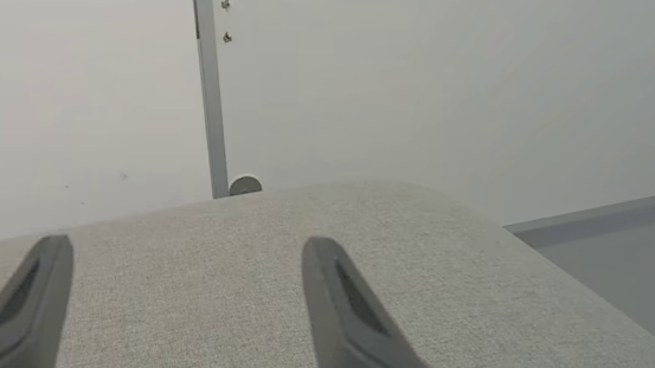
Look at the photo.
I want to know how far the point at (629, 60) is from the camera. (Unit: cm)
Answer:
92.1
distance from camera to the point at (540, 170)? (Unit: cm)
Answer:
94.8
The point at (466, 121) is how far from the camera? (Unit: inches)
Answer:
33.6
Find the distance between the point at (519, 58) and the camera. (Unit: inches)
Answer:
33.3
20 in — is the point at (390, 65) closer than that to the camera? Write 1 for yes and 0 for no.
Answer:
0
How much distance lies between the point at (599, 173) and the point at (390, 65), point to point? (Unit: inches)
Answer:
16.3
